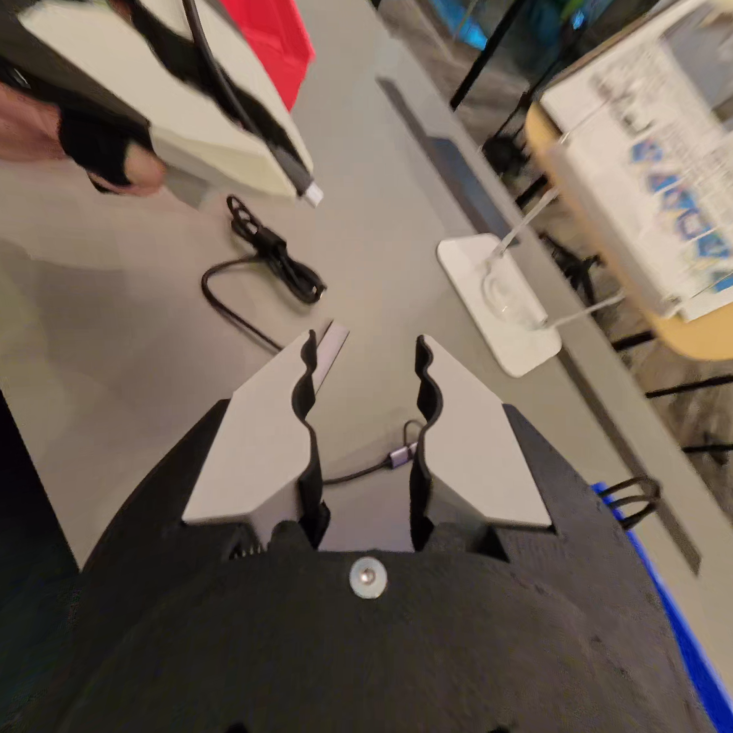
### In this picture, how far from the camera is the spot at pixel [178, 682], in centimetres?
The spot at pixel [178, 682] sits about 3.9 centimetres away.

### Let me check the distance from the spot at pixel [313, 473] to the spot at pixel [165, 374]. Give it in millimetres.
roughly 218 millimetres

